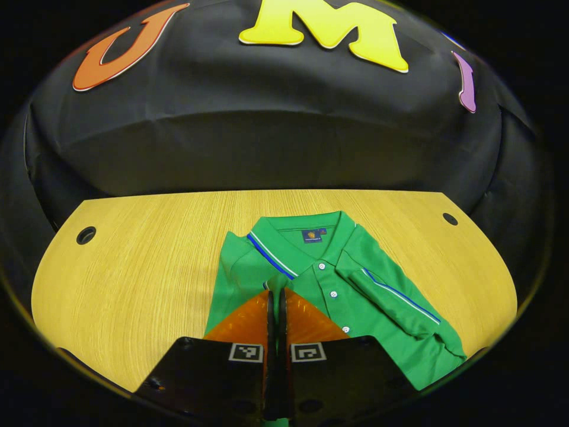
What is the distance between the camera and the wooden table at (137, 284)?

0.179m

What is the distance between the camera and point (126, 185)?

0.319m

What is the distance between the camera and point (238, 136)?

0.299m

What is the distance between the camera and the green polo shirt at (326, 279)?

0.219m

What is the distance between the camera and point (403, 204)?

0.366m

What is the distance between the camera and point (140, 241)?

0.240m

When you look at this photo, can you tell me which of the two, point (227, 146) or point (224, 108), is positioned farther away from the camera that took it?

point (227, 146)

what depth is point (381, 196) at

0.387m

